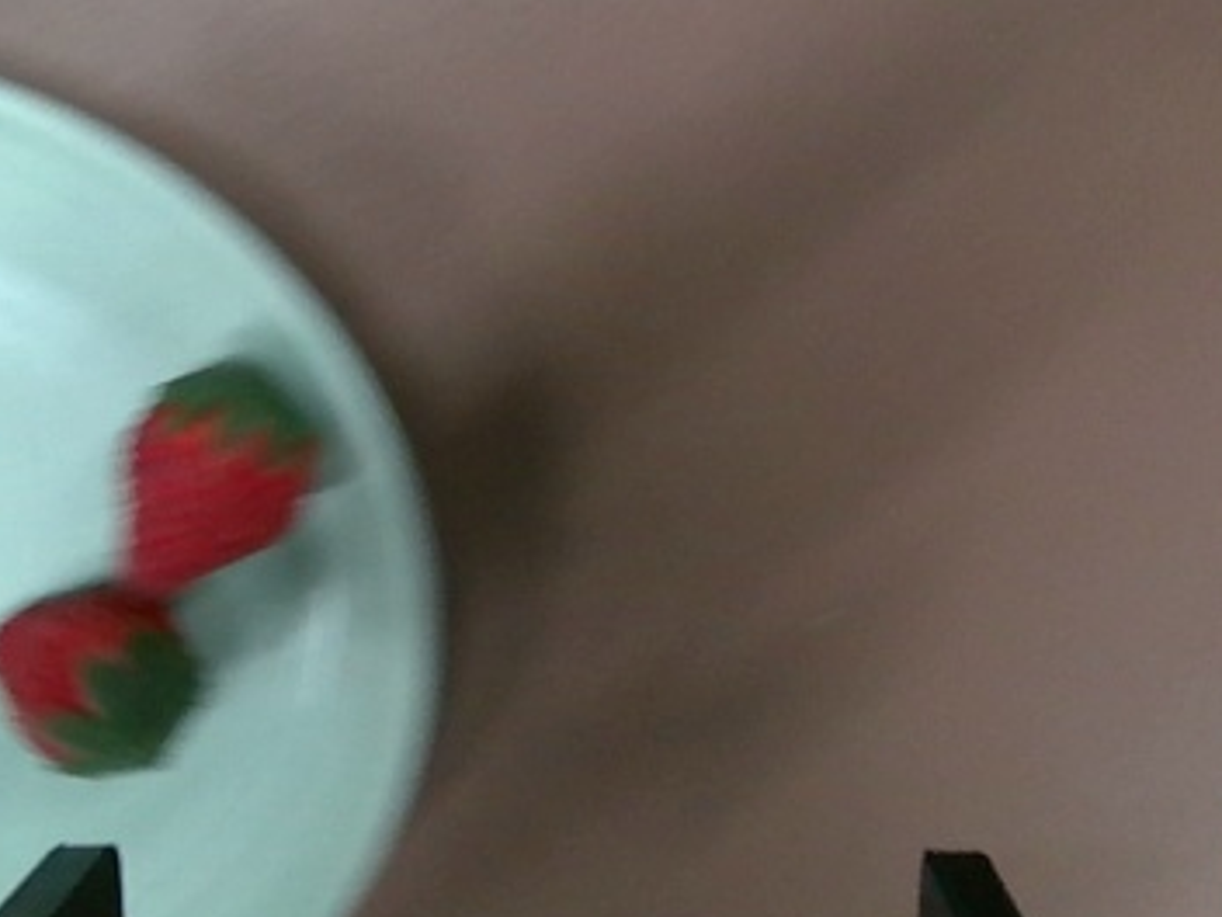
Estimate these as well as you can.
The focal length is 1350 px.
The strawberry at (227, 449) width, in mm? 29 mm
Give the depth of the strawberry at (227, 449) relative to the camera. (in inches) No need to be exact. 9 in
